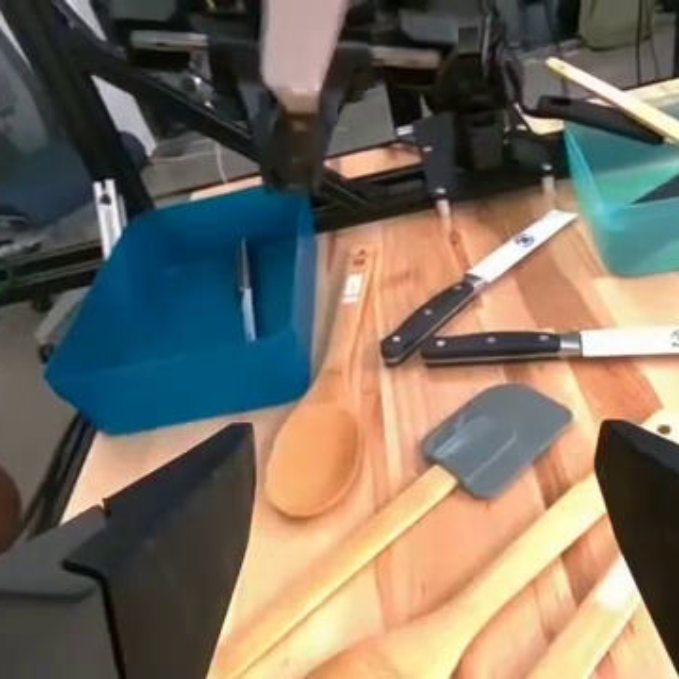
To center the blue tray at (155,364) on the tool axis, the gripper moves 16.6 centimetres left and 10.9 centimetres down.
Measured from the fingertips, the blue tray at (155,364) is 35.1 centimetres away.
